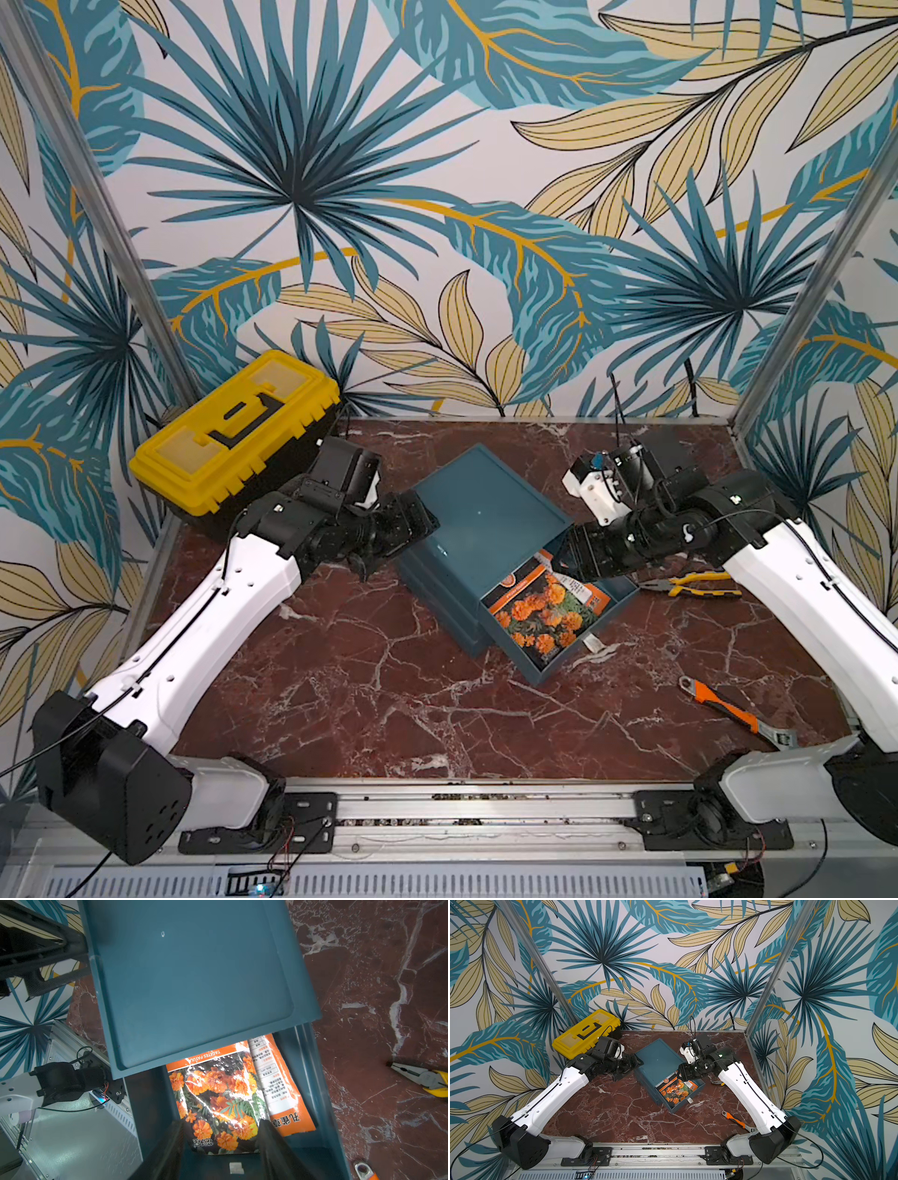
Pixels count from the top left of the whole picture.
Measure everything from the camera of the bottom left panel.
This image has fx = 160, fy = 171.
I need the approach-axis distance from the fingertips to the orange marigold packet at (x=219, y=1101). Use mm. 73 mm
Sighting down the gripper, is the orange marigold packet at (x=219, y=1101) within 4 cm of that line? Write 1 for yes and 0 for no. 0
